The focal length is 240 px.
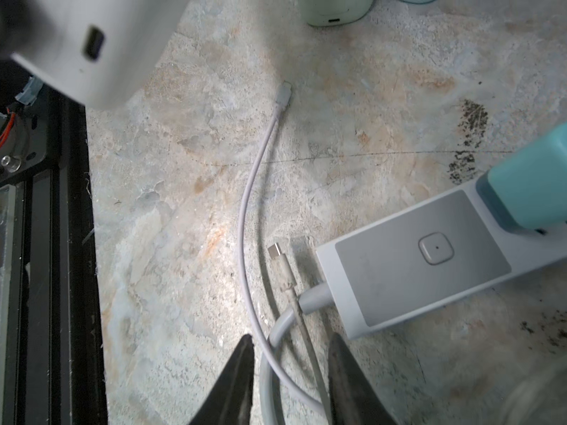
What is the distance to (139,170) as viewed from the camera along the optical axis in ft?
0.66

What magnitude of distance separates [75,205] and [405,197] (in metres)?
0.26

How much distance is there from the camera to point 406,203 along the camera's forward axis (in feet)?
0.48

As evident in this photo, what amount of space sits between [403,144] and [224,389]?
156mm

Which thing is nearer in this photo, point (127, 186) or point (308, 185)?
point (308, 185)

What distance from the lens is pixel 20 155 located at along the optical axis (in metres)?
0.21

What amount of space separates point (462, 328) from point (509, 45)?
0.564 feet

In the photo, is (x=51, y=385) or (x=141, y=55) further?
(x=51, y=385)

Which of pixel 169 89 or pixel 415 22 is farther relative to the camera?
pixel 169 89

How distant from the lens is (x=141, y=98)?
0.22 m

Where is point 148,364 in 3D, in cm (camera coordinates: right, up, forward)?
(-8.9, -9.4, 15.9)

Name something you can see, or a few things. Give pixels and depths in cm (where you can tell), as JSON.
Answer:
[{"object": "teal adapter", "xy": [557, 176], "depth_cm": 7.6}, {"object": "grey power strip", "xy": [417, 257], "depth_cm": 11.1}, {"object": "thin white cable", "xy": [246, 193]}]

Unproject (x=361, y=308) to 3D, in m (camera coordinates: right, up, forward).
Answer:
(0.036, -0.042, 0.112)

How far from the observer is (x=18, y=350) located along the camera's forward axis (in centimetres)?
17.9

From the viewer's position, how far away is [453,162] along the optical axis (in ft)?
0.48

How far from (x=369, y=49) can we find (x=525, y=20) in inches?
3.93

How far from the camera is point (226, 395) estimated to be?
0.07 meters

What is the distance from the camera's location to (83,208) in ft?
0.67
